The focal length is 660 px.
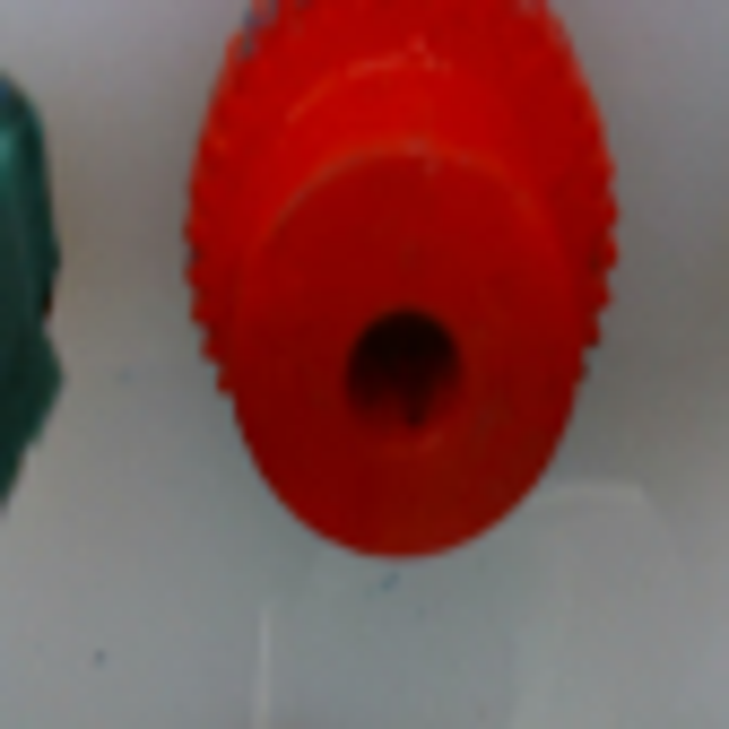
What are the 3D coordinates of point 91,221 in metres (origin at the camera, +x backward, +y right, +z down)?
(-0.220, -0.099, -0.051)

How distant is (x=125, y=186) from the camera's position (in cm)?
21.5

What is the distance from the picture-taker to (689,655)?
11.04 inches

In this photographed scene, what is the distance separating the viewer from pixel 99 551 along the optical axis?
0.27m

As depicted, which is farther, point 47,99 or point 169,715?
point 169,715

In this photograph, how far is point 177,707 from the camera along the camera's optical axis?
1.016 ft

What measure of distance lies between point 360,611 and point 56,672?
168 millimetres

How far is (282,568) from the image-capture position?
0.882 ft

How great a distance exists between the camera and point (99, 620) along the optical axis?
11.39 inches

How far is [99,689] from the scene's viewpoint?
0.30 metres

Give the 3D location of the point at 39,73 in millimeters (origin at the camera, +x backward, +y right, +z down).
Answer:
(-200, -112, -100)

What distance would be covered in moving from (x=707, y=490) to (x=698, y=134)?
0.14 m

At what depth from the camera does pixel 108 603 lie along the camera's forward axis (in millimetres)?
285

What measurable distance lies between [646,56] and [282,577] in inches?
9.62

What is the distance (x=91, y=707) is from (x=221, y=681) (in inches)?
3.05

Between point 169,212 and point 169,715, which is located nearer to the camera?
point 169,212

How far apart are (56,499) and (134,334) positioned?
8.7 cm

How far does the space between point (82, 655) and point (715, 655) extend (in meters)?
0.31

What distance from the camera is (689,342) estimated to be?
0.770 feet

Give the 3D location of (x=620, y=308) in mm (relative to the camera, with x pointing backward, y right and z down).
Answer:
(-236, 94, -22)

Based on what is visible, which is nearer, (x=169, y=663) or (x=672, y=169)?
(x=672, y=169)
